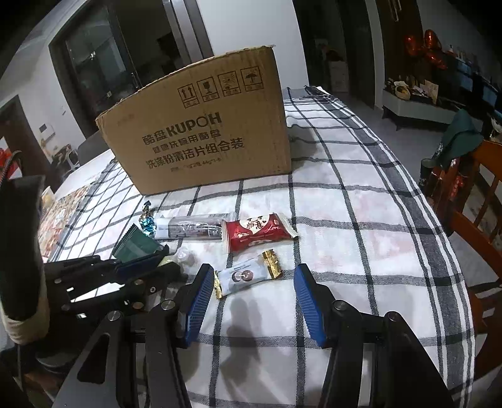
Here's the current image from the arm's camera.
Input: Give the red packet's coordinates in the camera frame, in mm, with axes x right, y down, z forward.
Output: (-11, 16, 166)
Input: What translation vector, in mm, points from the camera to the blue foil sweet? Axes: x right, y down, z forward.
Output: (-129, 8, 210)
